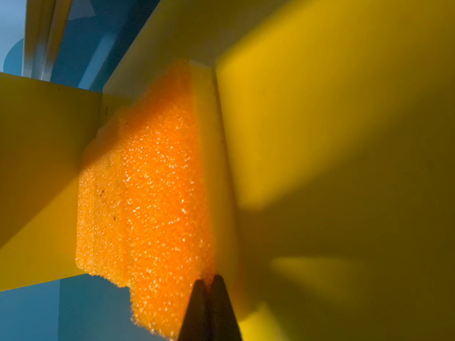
Q: What's the left-right separation from the fingertips to the orange sponge at <156, 225> (inches)? Number only. Use signs: + is left.
A: 0.9
Q: fingertips to the orange sponge at <156, 225>, forward component along the approach axis only (inches)? Number only.
A: 1.3
